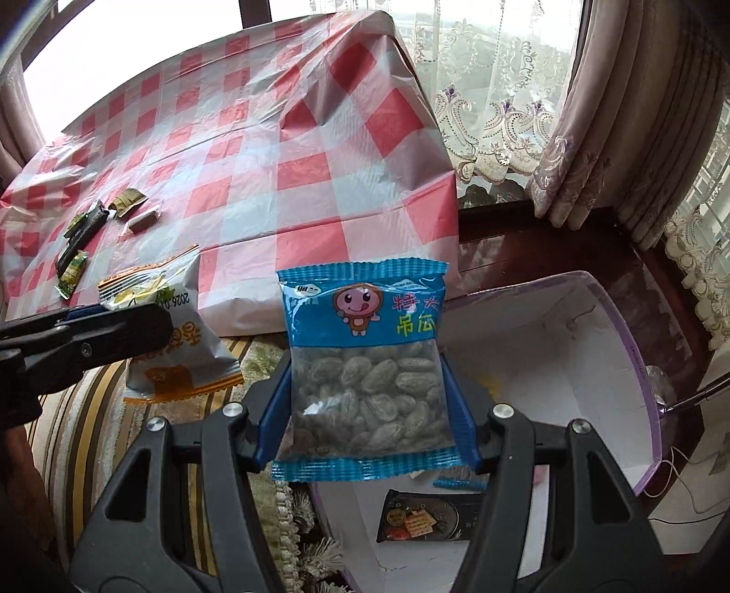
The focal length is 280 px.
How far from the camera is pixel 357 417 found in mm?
101

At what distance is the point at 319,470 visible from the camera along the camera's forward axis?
0.092 meters

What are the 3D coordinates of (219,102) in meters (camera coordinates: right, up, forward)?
(-0.274, 0.332, 0.381)

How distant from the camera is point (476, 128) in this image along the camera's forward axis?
825 millimetres

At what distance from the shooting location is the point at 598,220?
1.107 metres

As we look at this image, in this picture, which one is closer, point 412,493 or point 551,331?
point 412,493

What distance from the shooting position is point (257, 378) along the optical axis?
160mm

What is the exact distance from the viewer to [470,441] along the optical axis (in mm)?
72

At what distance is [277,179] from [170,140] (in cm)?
31.6

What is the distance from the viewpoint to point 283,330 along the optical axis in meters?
0.192

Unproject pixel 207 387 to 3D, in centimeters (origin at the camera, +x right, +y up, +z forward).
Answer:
(-7.5, -4.8, 10.8)

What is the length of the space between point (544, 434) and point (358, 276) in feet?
0.347

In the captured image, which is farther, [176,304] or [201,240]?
[201,240]

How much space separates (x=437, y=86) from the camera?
706 millimetres

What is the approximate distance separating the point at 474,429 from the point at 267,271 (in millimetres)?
182

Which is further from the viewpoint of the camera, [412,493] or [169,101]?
[169,101]

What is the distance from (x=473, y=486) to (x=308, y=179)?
358mm

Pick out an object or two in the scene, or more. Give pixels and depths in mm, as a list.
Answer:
- dark packet [425, 517]: 200 mm
- blue snack packet [365, 360]: 113 mm
